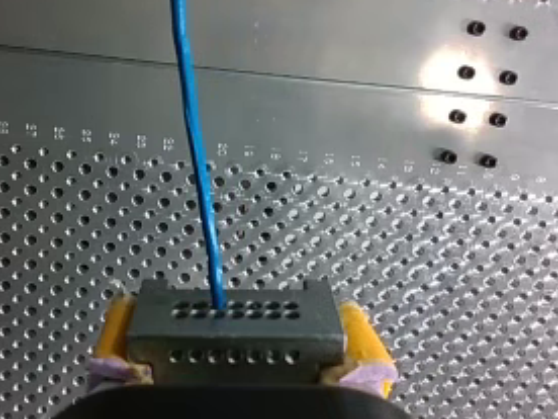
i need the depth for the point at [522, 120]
Depth: 0.46 meters.
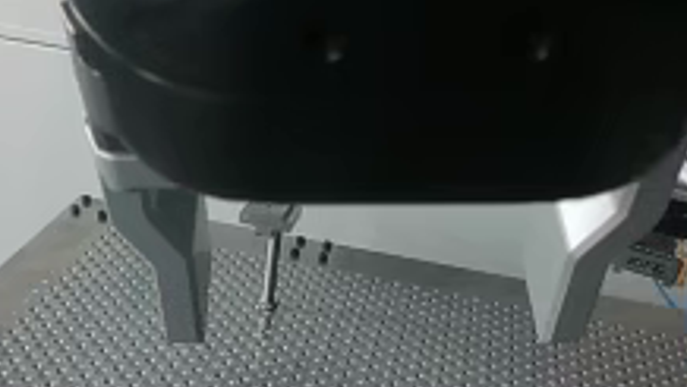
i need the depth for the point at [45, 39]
Depth: 1.44 meters.
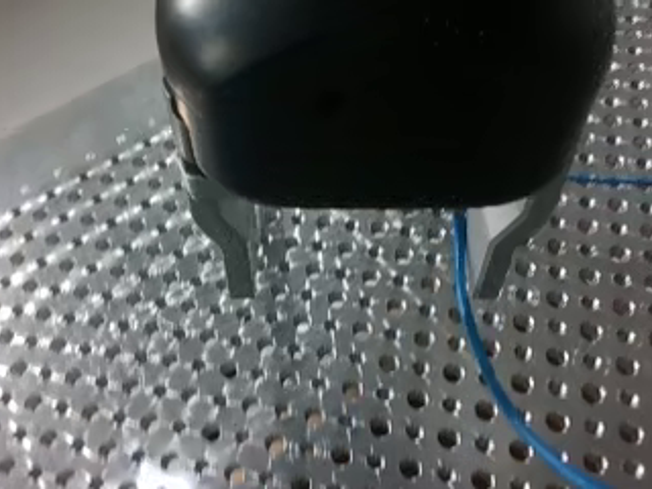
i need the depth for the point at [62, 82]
Depth: 0.39 meters.
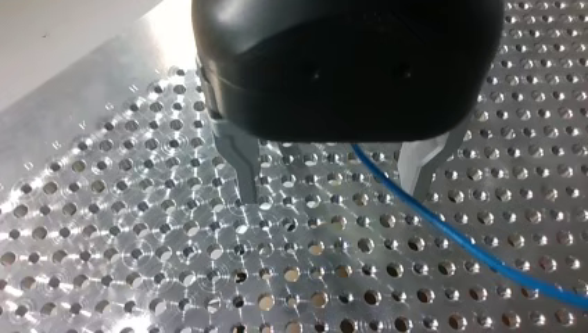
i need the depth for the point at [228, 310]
Depth: 0.22 meters.
